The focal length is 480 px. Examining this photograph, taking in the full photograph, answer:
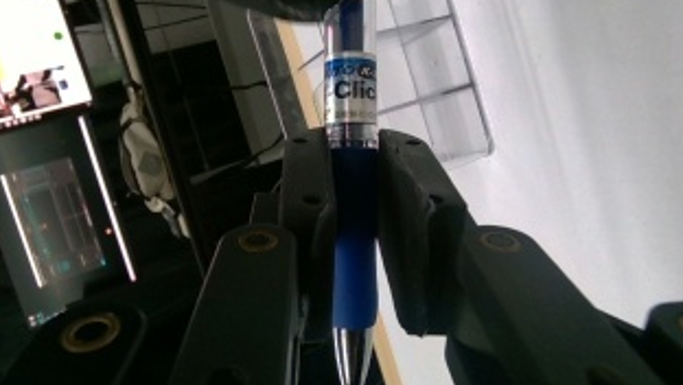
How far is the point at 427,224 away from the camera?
7.9cm

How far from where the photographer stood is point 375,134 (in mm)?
100

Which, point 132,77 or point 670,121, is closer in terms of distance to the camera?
point 670,121

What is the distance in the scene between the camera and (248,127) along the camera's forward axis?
5.556ft

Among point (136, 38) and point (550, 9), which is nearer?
point (550, 9)

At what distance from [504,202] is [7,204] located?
145.1cm

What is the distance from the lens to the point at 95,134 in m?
1.347

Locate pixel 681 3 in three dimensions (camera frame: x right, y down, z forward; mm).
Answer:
(124, -69, 174)

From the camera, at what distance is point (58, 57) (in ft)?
4.188

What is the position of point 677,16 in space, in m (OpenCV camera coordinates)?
(0.124, -0.065, 0.176)

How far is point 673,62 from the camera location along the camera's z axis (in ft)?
0.602

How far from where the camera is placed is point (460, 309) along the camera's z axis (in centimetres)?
7.8

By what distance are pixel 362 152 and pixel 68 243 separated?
4.959 feet

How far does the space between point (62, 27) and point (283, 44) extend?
103.9 centimetres

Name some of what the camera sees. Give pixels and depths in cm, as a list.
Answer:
- blue click pen (353,232): 10.0 cm

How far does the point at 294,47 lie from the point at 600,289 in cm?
40.2

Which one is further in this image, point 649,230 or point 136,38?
point 136,38

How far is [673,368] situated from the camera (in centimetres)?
5.9
